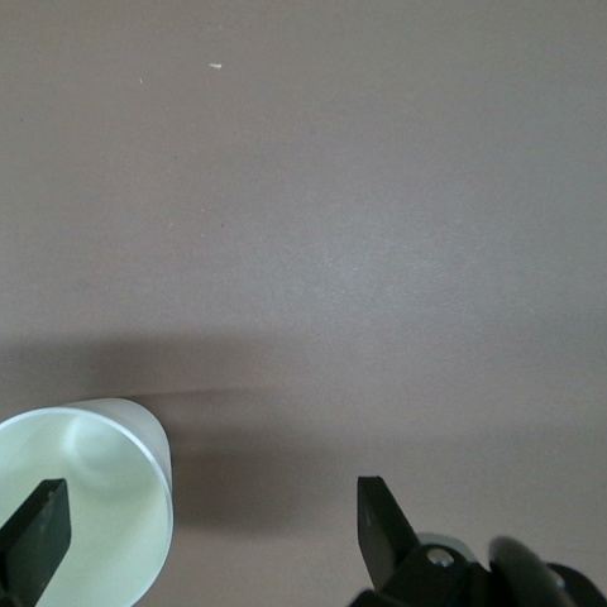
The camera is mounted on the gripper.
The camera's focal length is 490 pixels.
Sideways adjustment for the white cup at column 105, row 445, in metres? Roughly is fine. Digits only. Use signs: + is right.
-0.06
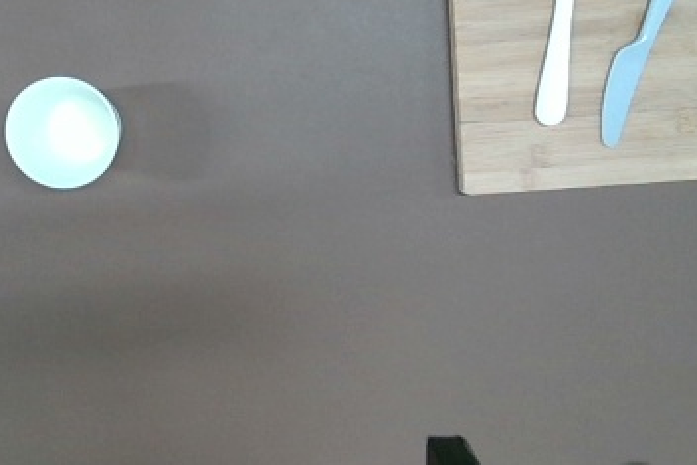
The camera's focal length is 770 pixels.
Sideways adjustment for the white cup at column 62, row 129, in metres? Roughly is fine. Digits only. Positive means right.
-0.12
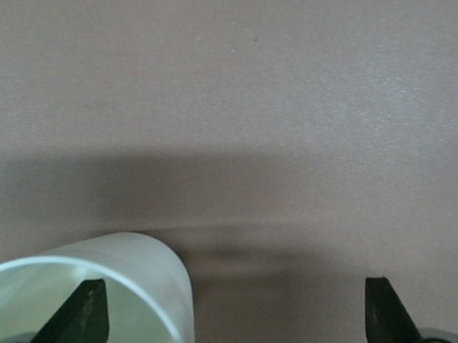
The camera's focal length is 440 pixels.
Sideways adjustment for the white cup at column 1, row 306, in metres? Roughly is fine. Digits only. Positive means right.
-0.07
